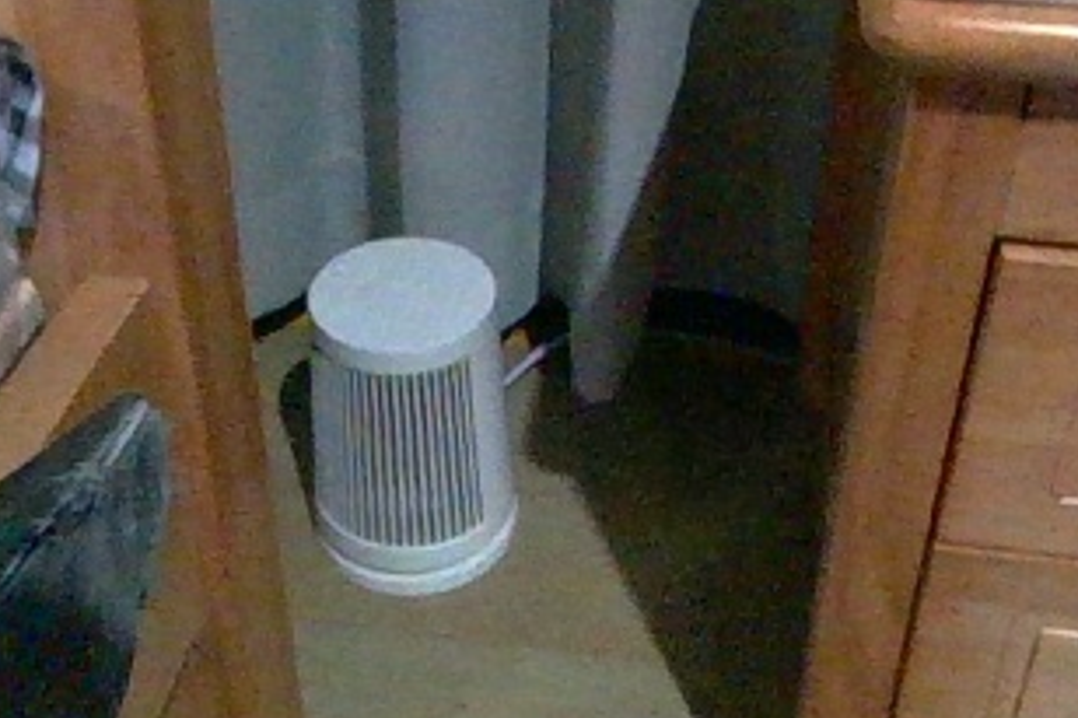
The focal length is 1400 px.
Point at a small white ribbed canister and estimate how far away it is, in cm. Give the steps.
Location: (411, 425)
Edges: (406, 239), (419, 592)
Size in pixels = sqrt((419 - 406)**2 + (592 - 239)**2) = 353 px
True size ~ 21.5 cm
Distance from the camera = focal length * true size / size in pixels = 1400 * 21.5 / 353 = 85.3 cm
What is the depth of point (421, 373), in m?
0.77
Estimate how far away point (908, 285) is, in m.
0.49
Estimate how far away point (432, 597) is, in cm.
85.1
